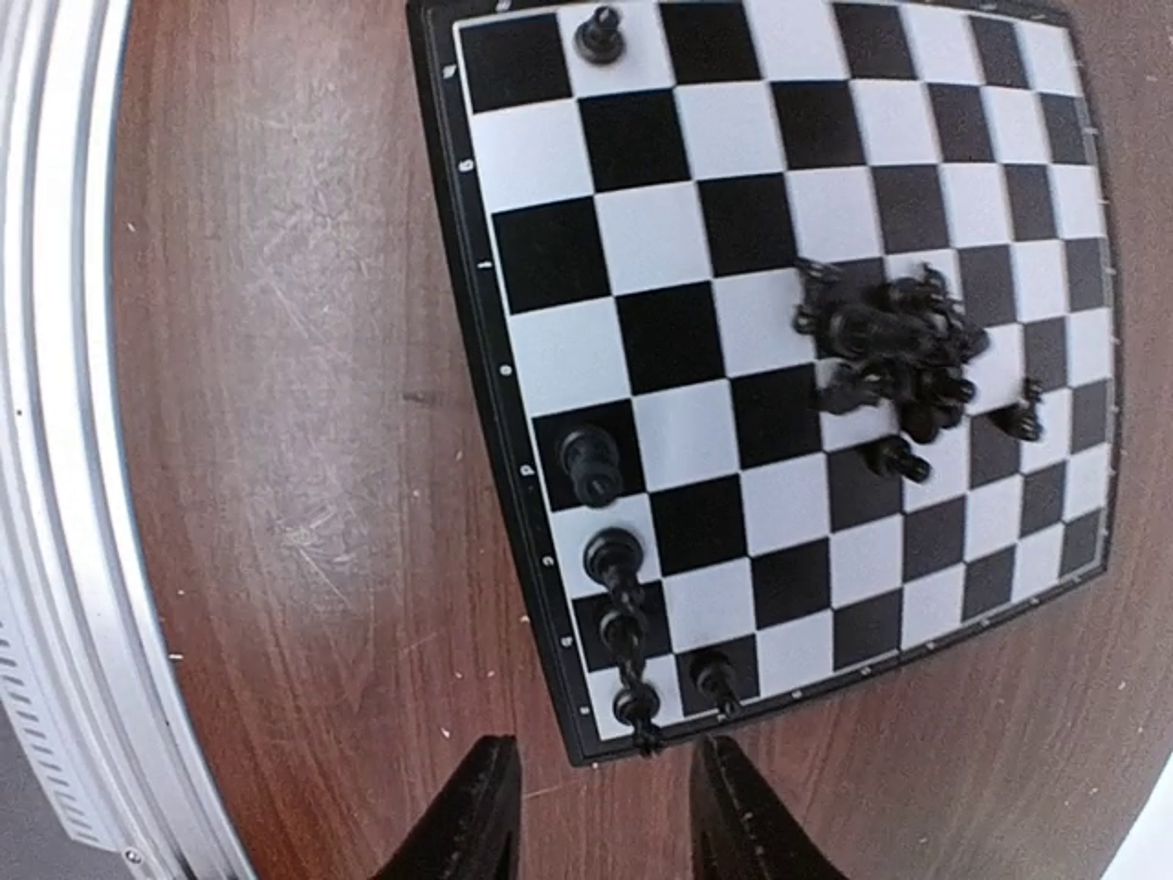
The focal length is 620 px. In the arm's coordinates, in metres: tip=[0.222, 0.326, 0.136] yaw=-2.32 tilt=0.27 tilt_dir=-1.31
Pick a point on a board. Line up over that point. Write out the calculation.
Board: at (636, 202)
Where the gripper would land: (555, 543)
Offset right in the image: about 0.029 m
Offset up in the image: about 0.106 m
Image right, in the arm's axes = (cos(yaw), sin(yaw)) = (cos(-2.32), sin(-2.32)) = (-0.681, -0.732)
Image up, in the arm's axes = (-sin(yaw), cos(yaw)) = (0.732, -0.681)
Move = offset right * image right + offset up * image up = 0.029 * (-0.681, -0.732) + 0.106 * (0.732, -0.681) = (0.058, -0.093) m
Target = tip + move = (0.222, 0.326) + (0.058, -0.093) = (0.280, 0.233) m
Distance to move = sqrt(0.058^2 + (-0.093)^2) = 0.110 m
Lined up before moving (within 0.02 m)? 0.110 >= 0.02, so no
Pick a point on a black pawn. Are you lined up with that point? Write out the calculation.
Black pawn: at (600, 44)
Where the gripper would land: (555, 543)
Offset right in the image: about 0.018 m
Offset up in the image: about 0.156 m
Image right, in the arm's axes = (cos(yaw), sin(yaw)) = (cos(-2.32), sin(-2.32)) = (-0.681, -0.732)
Image up, in the arm's axes = (-sin(yaw), cos(yaw)) = (0.732, -0.681)
Move = offset right * image right + offset up * image up = 0.018 * (-0.681, -0.732) + 0.156 * (0.732, -0.681) = (0.102, -0.119) m
Target = tip + move = (0.222, 0.326) + (0.102, -0.119) = (0.324, 0.207) m
Distance to move = sqrt(0.102^2 + (-0.119)^2) = 0.157 m
Lined up (within 0.02 m)? 0.157 >= 0.02, so no
